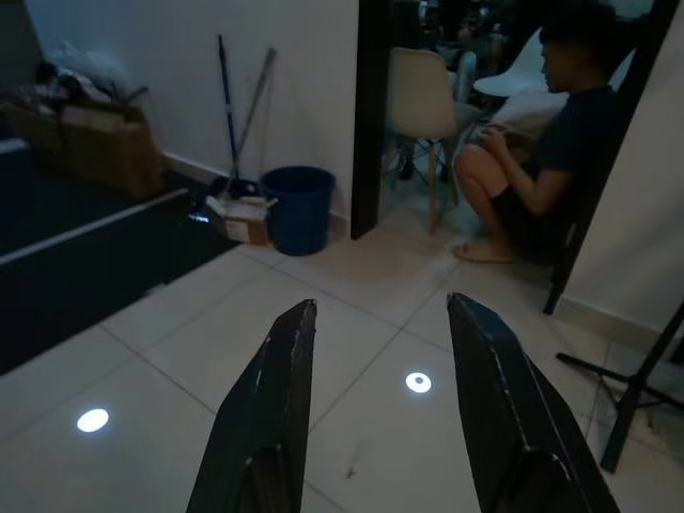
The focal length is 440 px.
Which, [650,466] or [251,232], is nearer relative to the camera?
[650,466]

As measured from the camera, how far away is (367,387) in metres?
1.104

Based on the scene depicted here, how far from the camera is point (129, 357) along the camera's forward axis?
1.163 meters

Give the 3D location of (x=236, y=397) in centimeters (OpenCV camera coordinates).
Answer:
(-1.9, 2.5, 7.6)

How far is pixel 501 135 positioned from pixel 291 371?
1519mm

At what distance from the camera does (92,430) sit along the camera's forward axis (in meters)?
0.987

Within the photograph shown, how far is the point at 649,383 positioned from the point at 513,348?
136.6 centimetres

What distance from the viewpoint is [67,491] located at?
0.882 m

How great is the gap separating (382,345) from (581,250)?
63.0 cm

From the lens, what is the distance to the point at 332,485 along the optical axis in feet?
2.980

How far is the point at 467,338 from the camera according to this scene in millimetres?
96

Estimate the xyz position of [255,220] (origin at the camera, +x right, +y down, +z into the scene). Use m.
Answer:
(-0.328, -0.121, 1.573)

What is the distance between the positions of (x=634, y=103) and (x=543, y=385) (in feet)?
3.994

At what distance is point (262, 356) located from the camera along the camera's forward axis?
0.090m

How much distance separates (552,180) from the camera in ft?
4.293

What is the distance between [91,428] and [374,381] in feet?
2.204

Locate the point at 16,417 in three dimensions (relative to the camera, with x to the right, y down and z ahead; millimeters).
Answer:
(-765, 377, 1008)

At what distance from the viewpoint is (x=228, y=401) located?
84 millimetres

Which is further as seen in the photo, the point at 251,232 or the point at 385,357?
the point at 251,232

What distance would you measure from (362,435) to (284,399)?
1.000m

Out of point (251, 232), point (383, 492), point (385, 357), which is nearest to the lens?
point (383, 492)

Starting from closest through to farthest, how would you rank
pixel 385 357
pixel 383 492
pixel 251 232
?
pixel 383 492 < pixel 385 357 < pixel 251 232

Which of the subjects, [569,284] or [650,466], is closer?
[650,466]
